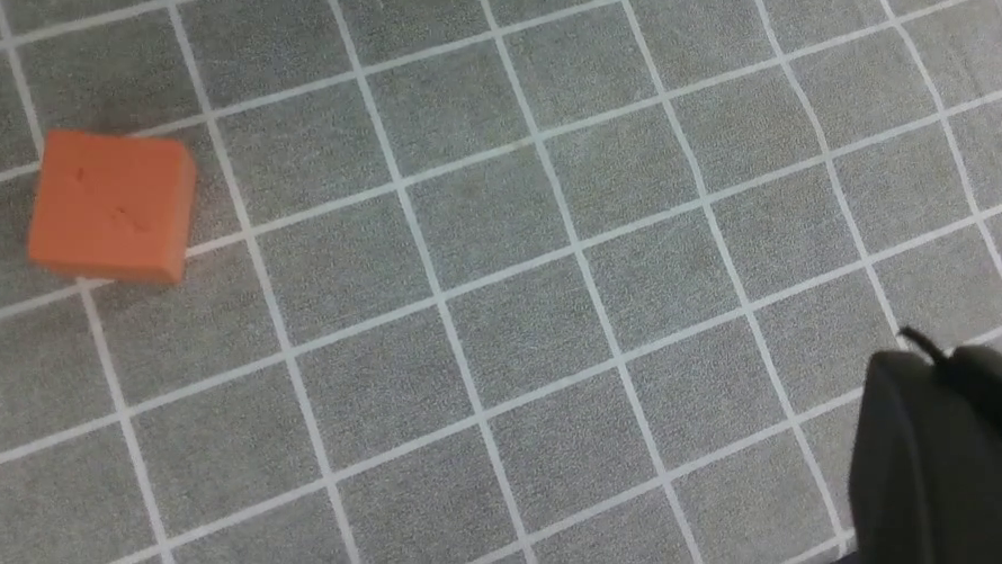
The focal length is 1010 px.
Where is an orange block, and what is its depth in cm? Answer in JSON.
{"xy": [116, 179], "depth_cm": 27.2}
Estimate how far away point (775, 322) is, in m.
0.34
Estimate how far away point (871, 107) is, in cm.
36.6
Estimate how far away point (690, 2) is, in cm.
36.0
